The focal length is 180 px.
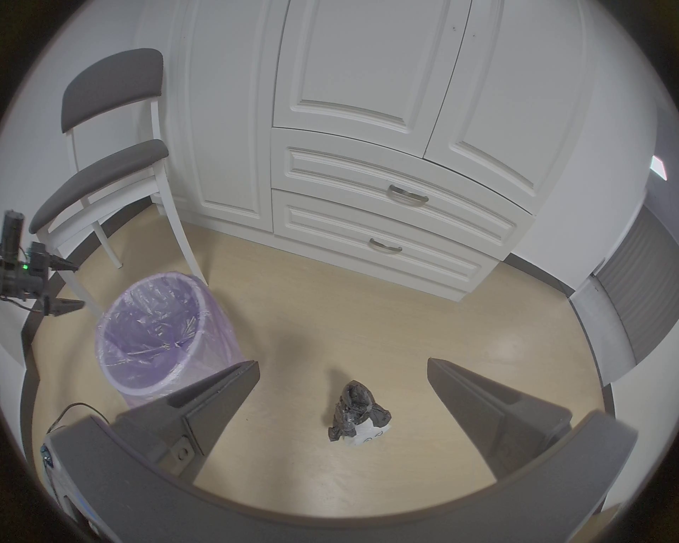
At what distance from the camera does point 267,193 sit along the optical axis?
546mm

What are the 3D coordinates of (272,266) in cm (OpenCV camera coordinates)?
(-24.9, -2.0, 66.0)

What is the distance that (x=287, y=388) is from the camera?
39.6cm

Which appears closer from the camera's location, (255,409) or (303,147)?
(255,409)

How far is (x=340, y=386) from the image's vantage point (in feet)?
1.38

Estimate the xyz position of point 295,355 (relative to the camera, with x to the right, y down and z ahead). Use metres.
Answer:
(-0.118, 0.224, 0.459)

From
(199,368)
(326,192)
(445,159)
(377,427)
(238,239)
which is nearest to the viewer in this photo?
(199,368)

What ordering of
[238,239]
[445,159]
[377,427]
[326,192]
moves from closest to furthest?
1. [377,427]
2. [445,159]
3. [326,192]
4. [238,239]

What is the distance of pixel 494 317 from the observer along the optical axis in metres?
0.67

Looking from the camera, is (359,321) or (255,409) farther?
(359,321)

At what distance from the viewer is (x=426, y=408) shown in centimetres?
40.0

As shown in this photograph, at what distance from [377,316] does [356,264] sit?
0.685 feet

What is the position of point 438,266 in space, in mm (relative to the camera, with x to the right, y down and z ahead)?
(345, -20, 590)

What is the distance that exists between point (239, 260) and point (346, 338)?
49.1 centimetres

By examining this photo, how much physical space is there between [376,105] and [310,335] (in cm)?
61.3

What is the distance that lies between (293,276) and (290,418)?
0.44 metres

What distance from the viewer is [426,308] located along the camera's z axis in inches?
25.38

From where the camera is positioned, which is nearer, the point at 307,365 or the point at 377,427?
the point at 377,427

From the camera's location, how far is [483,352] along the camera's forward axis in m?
0.54

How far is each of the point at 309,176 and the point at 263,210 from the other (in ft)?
0.73

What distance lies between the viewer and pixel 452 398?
65 mm

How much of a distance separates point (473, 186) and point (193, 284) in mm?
667

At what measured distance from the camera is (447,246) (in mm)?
525
